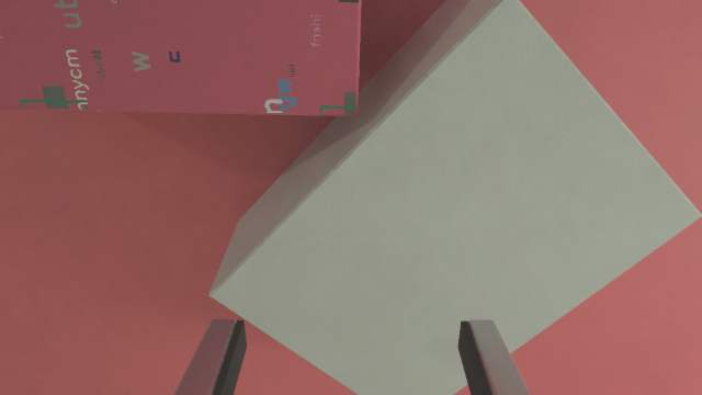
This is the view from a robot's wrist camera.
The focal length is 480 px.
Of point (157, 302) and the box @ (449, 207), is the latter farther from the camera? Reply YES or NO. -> NO
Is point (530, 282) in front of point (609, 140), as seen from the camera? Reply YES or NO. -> NO
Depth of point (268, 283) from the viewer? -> 0.165 metres
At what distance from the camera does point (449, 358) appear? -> 0.181 metres
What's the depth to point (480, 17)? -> 0.130 metres
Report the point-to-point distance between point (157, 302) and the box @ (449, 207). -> 0.158 metres
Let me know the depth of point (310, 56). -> 0.136 metres
